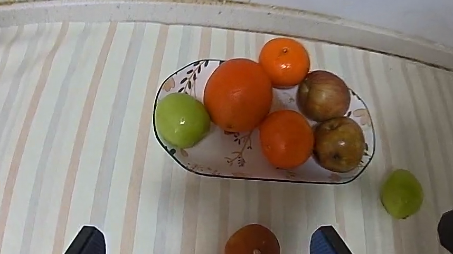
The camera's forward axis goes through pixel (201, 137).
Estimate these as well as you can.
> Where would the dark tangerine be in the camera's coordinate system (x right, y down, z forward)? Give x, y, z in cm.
4.2, 10.1, 28.6
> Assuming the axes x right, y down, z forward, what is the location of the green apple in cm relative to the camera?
-2.5, -2.2, 33.4
